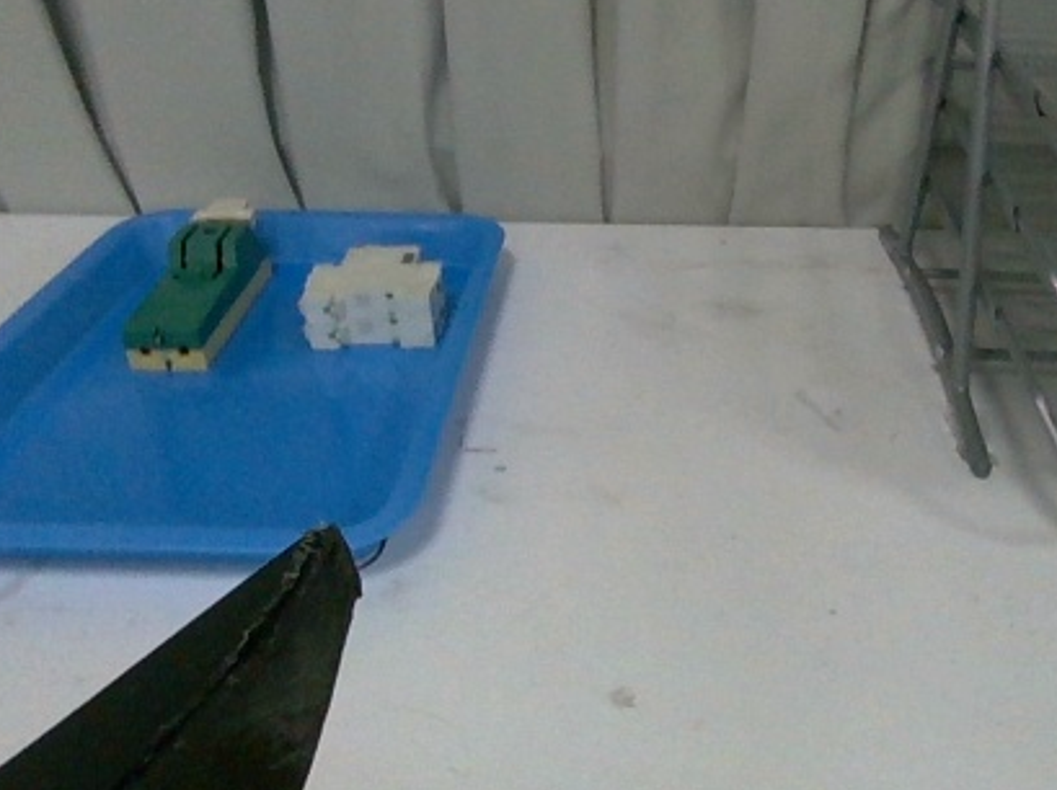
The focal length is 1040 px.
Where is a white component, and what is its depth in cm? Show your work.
Position in the image: (383, 295)
Edges: (303, 296), (443, 296)
Size in pixels = 443 - 303 = 140 px
Real size ≈ 8.1 cm
Distance = focal length * real size / size in pixels = 1040 * 8.1 / 140 = 60.2 cm
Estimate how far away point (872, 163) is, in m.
0.726
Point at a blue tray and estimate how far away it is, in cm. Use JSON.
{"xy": [45, 450], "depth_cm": 52.8}
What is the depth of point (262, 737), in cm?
8.2
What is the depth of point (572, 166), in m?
0.722
